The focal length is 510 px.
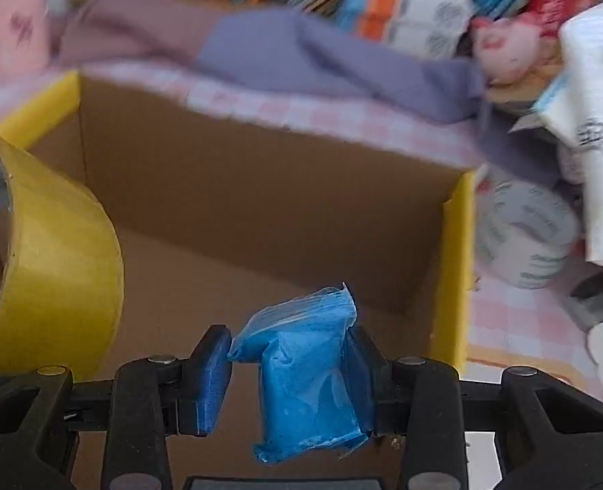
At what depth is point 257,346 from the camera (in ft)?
0.447

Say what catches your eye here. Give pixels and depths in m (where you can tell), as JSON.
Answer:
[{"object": "open yellow box", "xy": [457, 255], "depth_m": 0.209}, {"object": "pink cup", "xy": [7, 3], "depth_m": 0.420}, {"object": "clear tape roll", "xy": [528, 234]}, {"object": "bench", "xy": [504, 317], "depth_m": 0.337}, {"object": "blue packet", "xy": [307, 370], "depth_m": 0.133}, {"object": "purple cloth", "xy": [300, 51], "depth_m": 0.524}]

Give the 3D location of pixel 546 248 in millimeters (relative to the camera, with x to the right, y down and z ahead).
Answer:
(177, 4, 337)

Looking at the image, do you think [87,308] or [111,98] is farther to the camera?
[111,98]

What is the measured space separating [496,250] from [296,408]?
278 millimetres

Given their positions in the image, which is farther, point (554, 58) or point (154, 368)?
point (554, 58)

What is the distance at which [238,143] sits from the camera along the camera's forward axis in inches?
10.75

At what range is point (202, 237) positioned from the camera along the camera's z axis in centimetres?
32.8

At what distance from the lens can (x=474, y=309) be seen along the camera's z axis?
0.339 m

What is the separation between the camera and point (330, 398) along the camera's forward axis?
13.0 cm

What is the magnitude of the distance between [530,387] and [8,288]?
11.1cm

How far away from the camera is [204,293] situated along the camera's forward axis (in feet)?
1.042

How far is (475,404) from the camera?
89mm

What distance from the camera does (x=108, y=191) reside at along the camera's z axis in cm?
32.5

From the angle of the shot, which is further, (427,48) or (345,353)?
(427,48)

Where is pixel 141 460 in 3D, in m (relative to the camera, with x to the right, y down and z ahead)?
(-0.022, 0.030, 0.063)

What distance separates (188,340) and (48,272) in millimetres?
187

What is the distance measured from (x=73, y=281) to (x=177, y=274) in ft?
0.687
